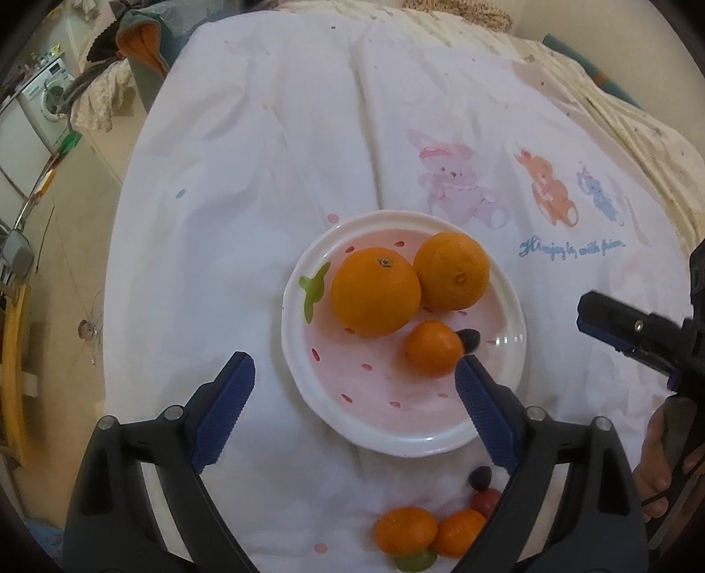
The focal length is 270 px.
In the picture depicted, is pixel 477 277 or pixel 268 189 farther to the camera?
pixel 268 189

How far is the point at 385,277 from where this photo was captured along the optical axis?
173 millimetres

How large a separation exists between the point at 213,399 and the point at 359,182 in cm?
23.2

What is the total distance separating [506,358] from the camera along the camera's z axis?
7.61 inches

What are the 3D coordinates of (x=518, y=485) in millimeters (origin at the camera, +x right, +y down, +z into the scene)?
(39, 48, 42)

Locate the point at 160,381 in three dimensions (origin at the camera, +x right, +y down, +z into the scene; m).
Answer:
(-0.131, 0.067, 0.140)

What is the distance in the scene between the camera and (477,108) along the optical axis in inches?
13.75

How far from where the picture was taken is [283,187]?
0.774 feet

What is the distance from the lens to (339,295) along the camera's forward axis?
0.596 feet

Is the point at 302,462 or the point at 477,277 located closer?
the point at 302,462

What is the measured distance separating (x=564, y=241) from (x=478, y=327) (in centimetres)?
18.8

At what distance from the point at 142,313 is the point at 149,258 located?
46 millimetres

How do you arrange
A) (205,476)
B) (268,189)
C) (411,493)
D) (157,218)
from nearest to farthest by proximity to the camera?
(205,476) → (411,493) → (157,218) → (268,189)

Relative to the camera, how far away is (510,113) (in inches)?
14.25

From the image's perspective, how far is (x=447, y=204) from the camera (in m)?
0.264

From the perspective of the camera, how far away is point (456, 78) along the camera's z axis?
0.386m

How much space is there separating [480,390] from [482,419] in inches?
0.43

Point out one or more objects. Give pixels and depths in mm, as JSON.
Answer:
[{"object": "plate", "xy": [403, 445], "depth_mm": 153}]
